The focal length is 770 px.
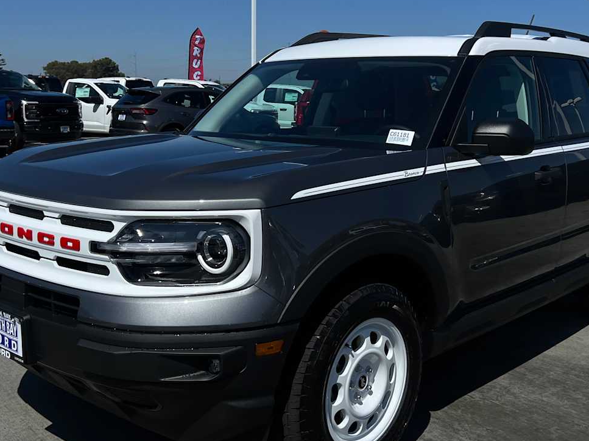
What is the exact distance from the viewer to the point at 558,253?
447cm

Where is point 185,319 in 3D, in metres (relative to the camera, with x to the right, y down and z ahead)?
(-0.37, 0.33, 2.61)

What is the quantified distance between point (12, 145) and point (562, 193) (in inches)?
504

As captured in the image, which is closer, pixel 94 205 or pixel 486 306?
pixel 94 205

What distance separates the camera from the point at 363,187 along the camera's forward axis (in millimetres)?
3103

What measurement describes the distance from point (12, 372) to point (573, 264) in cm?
336

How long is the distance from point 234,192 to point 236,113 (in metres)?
1.77

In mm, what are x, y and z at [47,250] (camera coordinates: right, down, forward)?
(-949, 114, 2975)

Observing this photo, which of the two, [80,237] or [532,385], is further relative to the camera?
[532,385]

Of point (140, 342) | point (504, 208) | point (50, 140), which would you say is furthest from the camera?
point (50, 140)

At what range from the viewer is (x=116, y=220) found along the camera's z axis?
2.73m

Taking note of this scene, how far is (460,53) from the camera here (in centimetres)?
388

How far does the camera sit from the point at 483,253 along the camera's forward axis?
3.74 m

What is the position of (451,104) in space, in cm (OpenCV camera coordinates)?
(75, -55, 368)

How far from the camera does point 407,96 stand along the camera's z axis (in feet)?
12.5

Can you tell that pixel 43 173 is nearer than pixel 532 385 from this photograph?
Yes

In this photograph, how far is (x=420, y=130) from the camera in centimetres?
359

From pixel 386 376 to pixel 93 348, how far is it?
4.19 ft

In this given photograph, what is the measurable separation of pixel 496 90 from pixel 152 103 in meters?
14.0

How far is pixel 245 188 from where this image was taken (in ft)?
8.95

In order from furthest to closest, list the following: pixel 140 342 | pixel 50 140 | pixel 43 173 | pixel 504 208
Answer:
pixel 50 140 → pixel 504 208 → pixel 43 173 → pixel 140 342

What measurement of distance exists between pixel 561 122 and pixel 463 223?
1433 millimetres

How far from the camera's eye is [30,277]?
118 inches
